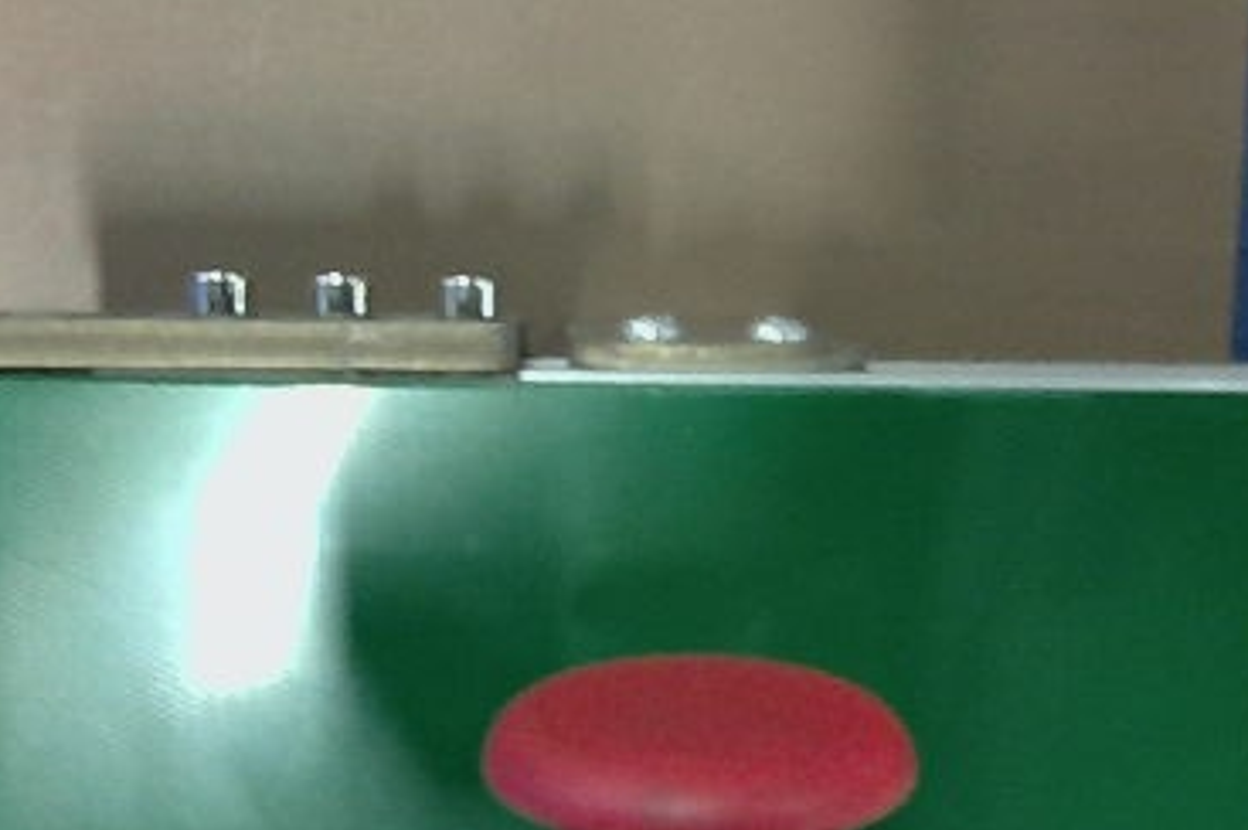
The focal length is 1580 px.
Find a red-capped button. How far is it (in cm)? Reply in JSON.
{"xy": [692, 770], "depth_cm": 13.3}
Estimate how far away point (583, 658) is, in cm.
18.1
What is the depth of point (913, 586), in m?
0.181
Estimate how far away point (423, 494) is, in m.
0.179
